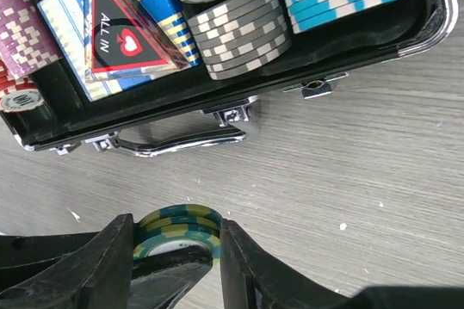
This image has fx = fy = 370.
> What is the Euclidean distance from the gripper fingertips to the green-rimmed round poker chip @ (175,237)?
0.6 cm
